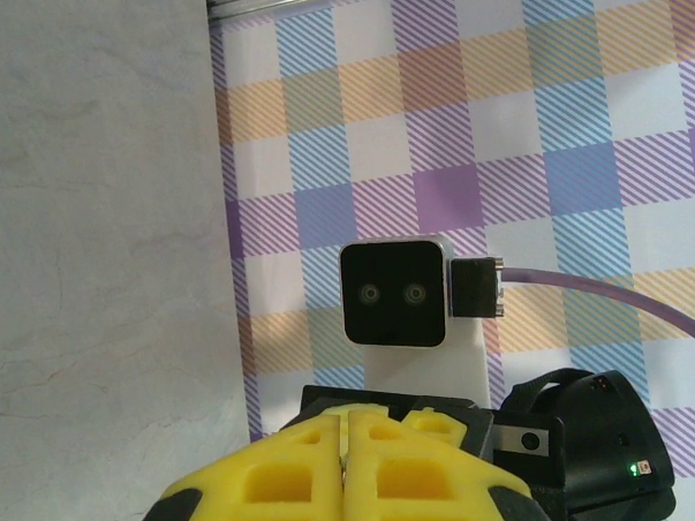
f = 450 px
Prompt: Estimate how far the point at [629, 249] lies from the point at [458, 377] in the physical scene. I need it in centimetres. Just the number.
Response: 53.7

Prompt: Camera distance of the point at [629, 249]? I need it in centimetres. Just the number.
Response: 59.4

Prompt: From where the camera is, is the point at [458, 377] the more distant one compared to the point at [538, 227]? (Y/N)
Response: N

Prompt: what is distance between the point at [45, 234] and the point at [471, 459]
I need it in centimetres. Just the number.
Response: 33.0

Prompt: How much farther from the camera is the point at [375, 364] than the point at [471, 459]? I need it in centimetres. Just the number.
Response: 11.2

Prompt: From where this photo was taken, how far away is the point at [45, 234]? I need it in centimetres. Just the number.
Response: 30.5

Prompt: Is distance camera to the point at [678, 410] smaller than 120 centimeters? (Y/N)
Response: Y

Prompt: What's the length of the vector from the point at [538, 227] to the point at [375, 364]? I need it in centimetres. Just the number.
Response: 50.6

